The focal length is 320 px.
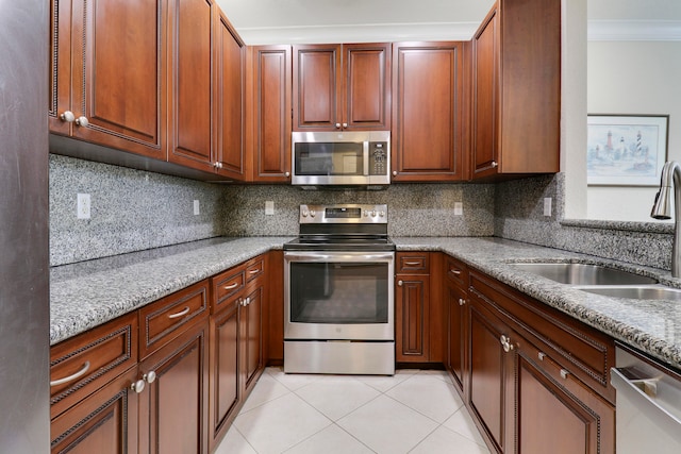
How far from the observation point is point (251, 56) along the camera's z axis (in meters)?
2.40

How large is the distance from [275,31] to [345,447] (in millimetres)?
3050

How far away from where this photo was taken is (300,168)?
2406 millimetres

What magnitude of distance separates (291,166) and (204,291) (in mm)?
1362

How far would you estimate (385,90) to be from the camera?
7.88 feet

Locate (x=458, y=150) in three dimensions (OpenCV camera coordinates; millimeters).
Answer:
(876, -571, 2398)

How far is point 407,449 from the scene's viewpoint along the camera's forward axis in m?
1.52

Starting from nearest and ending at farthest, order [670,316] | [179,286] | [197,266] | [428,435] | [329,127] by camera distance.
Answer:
[670,316] → [179,286] → [197,266] → [428,435] → [329,127]

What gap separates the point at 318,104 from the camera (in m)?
2.42

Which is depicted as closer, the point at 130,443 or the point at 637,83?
the point at 130,443

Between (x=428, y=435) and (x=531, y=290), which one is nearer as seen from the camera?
(x=531, y=290)

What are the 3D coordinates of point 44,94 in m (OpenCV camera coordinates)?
(-0.46, -0.20, 0.50)

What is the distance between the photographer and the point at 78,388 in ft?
2.28

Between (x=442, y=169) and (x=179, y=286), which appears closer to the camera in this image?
(x=179, y=286)

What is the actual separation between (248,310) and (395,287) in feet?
3.18

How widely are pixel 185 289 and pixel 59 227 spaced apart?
604 mm

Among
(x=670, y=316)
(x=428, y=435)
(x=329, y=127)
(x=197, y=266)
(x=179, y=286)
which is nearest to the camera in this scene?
(x=670, y=316)

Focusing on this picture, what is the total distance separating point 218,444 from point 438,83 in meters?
2.61

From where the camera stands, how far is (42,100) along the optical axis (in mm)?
487

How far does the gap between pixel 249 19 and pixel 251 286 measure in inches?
85.6

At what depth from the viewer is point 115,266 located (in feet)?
4.19

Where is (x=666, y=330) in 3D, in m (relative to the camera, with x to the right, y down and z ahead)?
(0.62, 0.20, 0.62)

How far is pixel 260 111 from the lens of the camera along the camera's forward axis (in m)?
2.44
